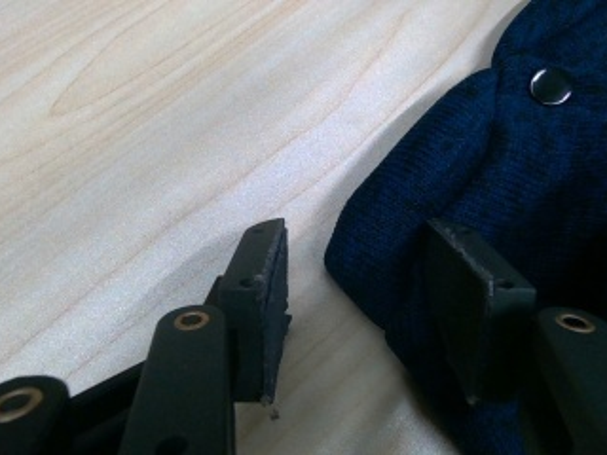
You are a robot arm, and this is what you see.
Q1. Where along the depth axis is pixel x=35, y=182, counting from the camera?
A1. Approx. 11.8 cm

Q2. What's the distance to pixel x=171, y=182 from the camera position?
A2. Approx. 12.0 cm

Q3. Give the 3D distance separating pixel x=171, y=182 and pixel x=211, y=146.
A3. Approx. 1.6 cm

Q4. Which sits further from the lens, pixel x=270, y=345 or pixel x=258, y=408?
A4. Pixel x=258, y=408

Q5. From this vantage point, how far off is pixel x=211, y=146?
A5. Approx. 12.4 cm

Q6. Would pixel x=164, y=188 be farther from the viewpoint than pixel x=437, y=315? Reply YES or NO.
A6. YES

